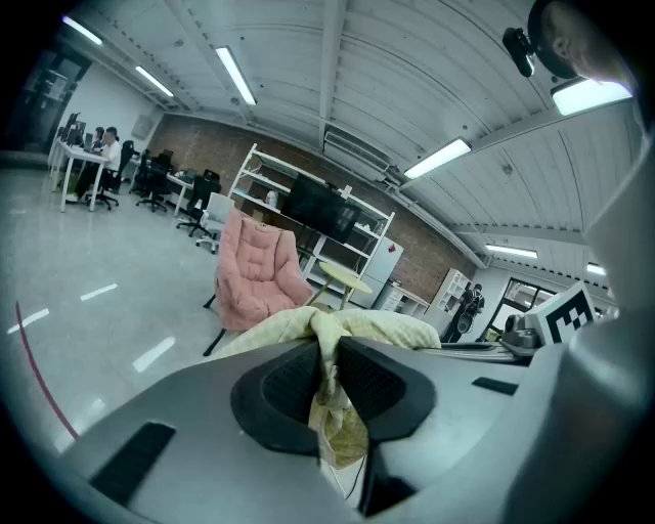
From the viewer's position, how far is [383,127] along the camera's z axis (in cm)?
181.0

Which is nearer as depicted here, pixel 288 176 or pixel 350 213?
pixel 350 213

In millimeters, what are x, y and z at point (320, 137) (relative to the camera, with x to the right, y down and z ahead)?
(-166, -2355, 2486)

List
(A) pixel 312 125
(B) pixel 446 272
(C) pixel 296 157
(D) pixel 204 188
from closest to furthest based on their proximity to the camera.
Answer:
(D) pixel 204 188, (A) pixel 312 125, (C) pixel 296 157, (B) pixel 446 272

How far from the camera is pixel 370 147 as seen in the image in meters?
2.370

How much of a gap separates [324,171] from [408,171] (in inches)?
70.46

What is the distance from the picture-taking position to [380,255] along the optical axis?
2.882 meters

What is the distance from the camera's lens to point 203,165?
274.9 centimetres

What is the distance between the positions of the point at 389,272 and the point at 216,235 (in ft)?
10.680

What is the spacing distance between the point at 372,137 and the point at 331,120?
0.754 meters

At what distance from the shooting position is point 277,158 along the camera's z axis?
9.670 feet

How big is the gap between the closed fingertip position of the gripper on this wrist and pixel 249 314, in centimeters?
82.6

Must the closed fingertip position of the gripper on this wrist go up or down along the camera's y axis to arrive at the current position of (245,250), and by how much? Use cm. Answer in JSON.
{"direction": "up", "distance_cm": 13.5}

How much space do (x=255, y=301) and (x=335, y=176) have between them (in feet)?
10.342

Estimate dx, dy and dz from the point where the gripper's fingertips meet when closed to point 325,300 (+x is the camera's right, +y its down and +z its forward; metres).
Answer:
(-0.072, 0.661, 2.613)

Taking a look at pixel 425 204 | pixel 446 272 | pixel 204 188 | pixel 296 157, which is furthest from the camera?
pixel 446 272

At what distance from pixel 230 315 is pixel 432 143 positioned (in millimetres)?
2901

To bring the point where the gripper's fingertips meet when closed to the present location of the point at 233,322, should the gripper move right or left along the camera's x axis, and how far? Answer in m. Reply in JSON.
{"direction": "left", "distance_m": 0.546}

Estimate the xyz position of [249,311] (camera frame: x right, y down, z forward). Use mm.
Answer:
(-435, 276, 759)

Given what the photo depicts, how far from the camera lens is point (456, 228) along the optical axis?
320.3 centimetres

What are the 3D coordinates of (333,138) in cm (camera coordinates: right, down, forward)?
(6.3, -217.4, 232.3)

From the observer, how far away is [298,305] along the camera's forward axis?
40.06 inches

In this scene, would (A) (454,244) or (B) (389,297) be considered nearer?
(B) (389,297)

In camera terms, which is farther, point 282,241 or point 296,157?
point 296,157

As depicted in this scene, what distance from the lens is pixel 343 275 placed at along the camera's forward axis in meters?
1.384

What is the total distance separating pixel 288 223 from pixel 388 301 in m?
2.690

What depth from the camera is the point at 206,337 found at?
0.861 m
